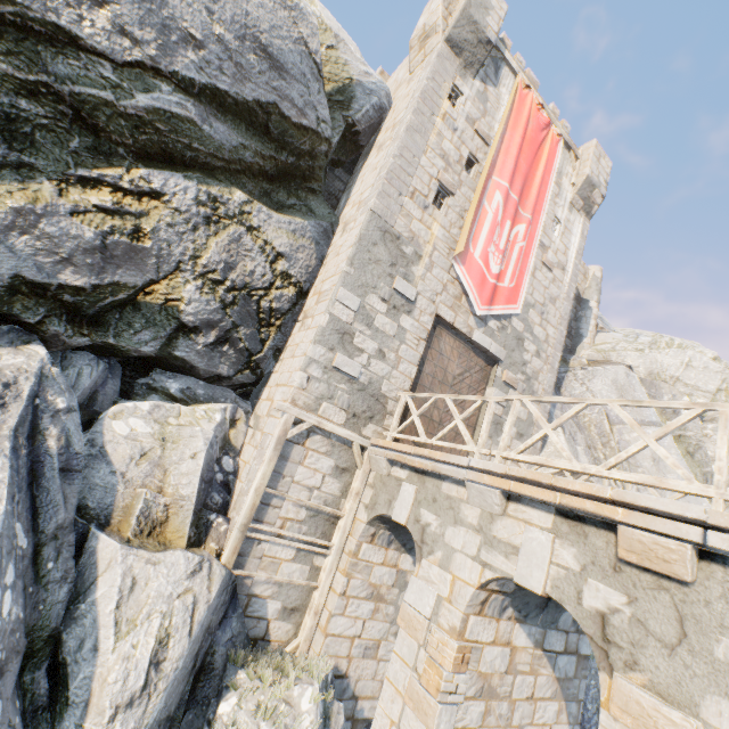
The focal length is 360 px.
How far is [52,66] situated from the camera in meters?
5.77

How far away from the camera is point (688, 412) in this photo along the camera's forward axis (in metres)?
4.12

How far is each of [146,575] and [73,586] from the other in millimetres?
923

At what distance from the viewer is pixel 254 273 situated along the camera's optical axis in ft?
29.1

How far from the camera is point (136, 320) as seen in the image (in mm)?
7293

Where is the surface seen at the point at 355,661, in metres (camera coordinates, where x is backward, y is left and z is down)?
(-7.74, 0.18, 6.30)

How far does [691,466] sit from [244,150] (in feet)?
68.0

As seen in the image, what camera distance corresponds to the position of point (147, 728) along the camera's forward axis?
4.82 meters

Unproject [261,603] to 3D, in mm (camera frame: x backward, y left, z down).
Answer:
(-7301, 2065, 4780)

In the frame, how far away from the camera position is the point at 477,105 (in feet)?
38.4

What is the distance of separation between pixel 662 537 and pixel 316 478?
19.7 feet

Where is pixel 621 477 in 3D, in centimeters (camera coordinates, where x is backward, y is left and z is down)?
(-433, -305, 135)

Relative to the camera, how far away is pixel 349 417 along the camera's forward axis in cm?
859

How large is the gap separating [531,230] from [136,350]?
12.6 m

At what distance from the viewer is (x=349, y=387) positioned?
8.63m

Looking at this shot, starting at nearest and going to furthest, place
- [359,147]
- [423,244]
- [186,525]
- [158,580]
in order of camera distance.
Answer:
[158,580]
[186,525]
[423,244]
[359,147]

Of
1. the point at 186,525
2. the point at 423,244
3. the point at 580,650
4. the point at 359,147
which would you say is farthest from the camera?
the point at 359,147

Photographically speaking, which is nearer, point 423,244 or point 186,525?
point 186,525

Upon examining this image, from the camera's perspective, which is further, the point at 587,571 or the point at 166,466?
the point at 166,466

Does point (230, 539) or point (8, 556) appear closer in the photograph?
point (8, 556)

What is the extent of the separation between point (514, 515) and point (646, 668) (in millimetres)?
2022

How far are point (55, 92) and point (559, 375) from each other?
18326mm

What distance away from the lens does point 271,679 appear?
6465mm
